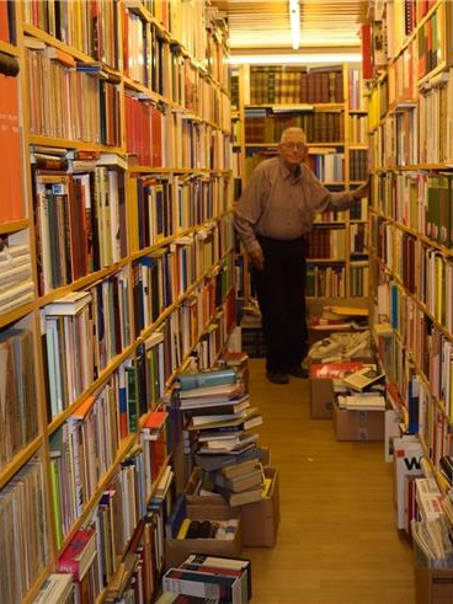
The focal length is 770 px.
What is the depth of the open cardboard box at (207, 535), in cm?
304.7
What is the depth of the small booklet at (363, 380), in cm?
471.9
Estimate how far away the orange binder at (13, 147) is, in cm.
157.9
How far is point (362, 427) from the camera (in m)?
4.613
